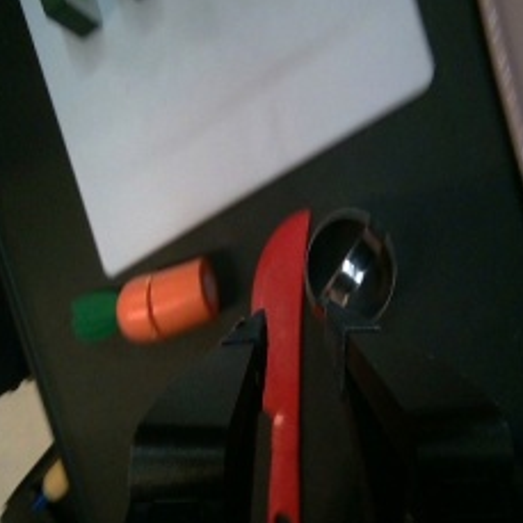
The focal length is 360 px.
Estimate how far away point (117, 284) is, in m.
0.302
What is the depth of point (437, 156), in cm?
23.2
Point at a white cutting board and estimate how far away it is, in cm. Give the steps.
Pixel: (181, 106)
Opposite edges: (64, 134), (420, 23)
Size in the image = √((420 - 64)² + (134 - 23)²) = 373 px
True size ≈ 28.3 cm
Distance from the camera = focal length · true size / size in the image = 360 · 28.3 / 373 = 27.3 cm
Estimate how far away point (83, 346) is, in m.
0.318
